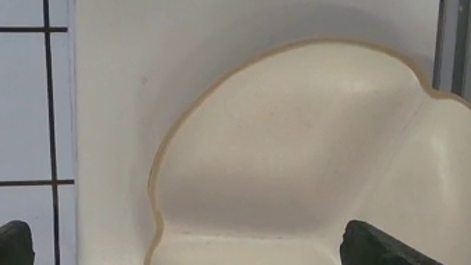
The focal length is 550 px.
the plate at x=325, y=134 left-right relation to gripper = right
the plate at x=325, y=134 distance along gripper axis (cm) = 13
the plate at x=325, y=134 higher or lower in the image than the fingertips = higher
